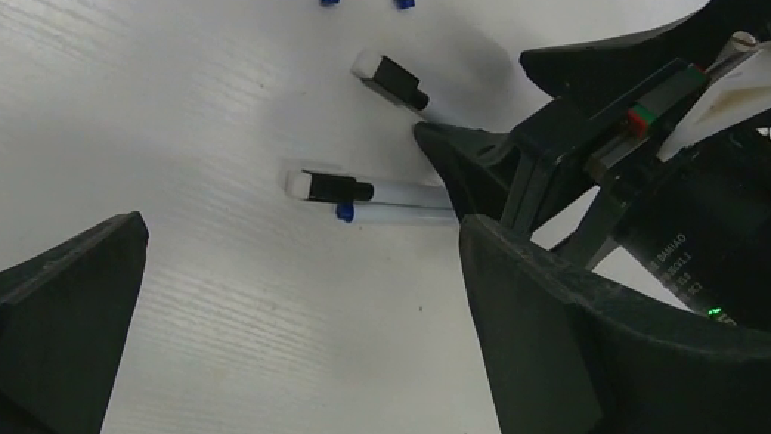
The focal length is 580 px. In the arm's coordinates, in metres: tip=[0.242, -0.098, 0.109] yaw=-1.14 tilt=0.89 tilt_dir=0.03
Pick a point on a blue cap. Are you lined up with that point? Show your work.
Blue cap: at (344, 210)
Where the gripper would land, going straight down: (204, 182)
Gap right in the picture: about 0.062 m
Gap up in the picture: about -0.016 m
Picture right, in the arm's axes = (cos(yaw), sin(yaw)) = (cos(-1.14), sin(-1.14)) = (0.418, -0.909)
Picture up, in the arm's axes = (-sin(yaw), cos(yaw)) = (0.909, 0.418)
Move = gap right * picture right + gap up * picture up = 0.062 * (0.418, -0.909) + (-0.016) * (0.909, 0.418) = (0.011, -0.063) m
Target = tip + move = (0.242, -0.098) + (0.011, -0.063) = (0.253, -0.161) m
Distance to move = sqrt(0.011^2 + (-0.063)^2) = 0.064 m
Lined up (within 0.02 m)? 0.064 >= 0.02, so no
